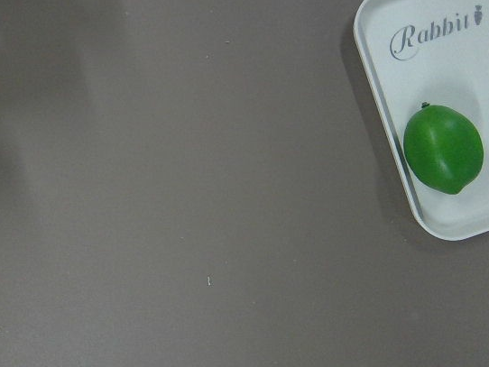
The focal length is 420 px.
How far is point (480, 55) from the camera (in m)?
0.36
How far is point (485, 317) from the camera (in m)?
0.36
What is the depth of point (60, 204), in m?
0.36
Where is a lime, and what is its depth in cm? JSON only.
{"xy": [442, 149], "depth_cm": 31.8}
